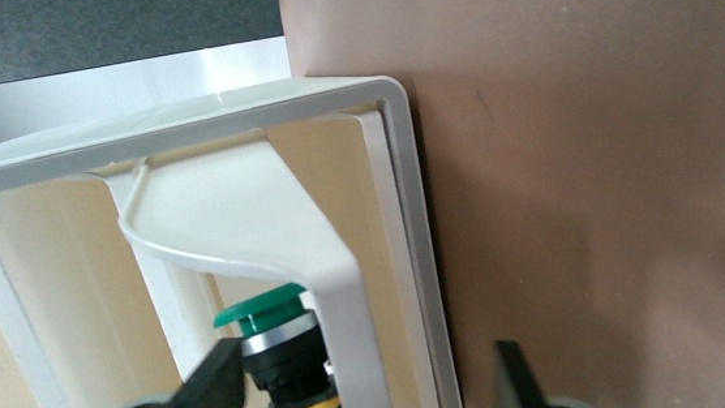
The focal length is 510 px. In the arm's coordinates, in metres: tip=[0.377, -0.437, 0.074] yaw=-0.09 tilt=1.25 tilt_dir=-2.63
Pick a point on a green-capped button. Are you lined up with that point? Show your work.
Green-capped button: pixel (274, 308)
Spot straight below the gripper: (367, 375)
Gap right in the picture ~ -0.036 m
Gap up in the picture ~ 0.005 m
Picture right, in the arm's axes = (cos(yaw), sin(yaw)) = (cos(-0.09), sin(-0.09)) = (0.996, -0.090)
Picture up, in the arm's axes = (-sin(yaw), cos(yaw)) = (0.090, 0.996)
Move = gap right * picture right + gap up * picture up = -0.036 * (0.996, -0.090) + 0.005 * (0.090, 0.996) = (-0.035, 0.008) m
Target = tip + move = (0.377, -0.437) + (-0.035, 0.008) = (0.342, -0.429) m
Distance to move = sqrt((-0.035)**2 + 0.008**2) = 0.036 m
Lined up (within 0.02 m)? 0.036 >= 0.02, so no
